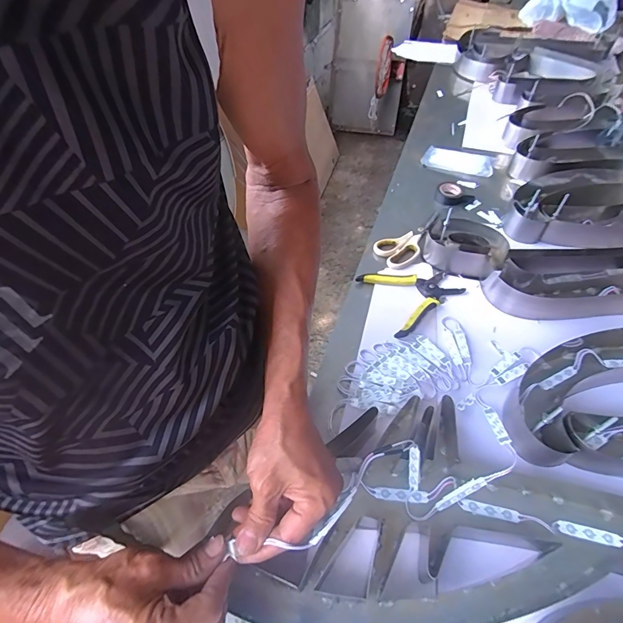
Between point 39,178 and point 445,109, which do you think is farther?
point 445,109

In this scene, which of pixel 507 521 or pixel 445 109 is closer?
pixel 507 521

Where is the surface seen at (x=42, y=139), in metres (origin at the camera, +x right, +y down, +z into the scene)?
(-0.103, -0.066, 0.143)

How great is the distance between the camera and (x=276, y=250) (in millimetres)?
365

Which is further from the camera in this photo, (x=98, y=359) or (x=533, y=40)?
(x=533, y=40)

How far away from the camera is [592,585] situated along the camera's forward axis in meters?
0.37

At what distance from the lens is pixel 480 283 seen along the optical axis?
63.1cm

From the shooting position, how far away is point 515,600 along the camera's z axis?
1.205 ft

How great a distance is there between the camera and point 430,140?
3.232ft

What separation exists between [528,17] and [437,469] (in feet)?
6.19

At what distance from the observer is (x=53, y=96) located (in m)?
0.14

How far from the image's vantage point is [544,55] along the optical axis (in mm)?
1284

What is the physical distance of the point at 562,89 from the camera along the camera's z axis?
1.01 metres

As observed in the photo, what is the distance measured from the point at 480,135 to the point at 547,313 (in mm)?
712

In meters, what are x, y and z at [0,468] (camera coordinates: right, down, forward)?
(-0.198, 0.100, 0.240)

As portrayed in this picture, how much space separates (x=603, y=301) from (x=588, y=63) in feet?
3.56

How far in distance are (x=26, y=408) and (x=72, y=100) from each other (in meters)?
0.16

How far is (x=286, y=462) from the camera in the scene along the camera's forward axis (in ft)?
0.98

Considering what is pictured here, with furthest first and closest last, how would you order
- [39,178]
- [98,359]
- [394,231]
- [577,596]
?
1. [394,231]
2. [577,596]
3. [98,359]
4. [39,178]

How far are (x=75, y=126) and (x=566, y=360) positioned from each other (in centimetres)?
61.0

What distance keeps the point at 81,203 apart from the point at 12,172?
27 millimetres

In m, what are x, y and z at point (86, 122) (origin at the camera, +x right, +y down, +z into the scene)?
(-0.089, -0.075, 0.149)

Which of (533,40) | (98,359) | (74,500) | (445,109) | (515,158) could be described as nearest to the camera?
(98,359)
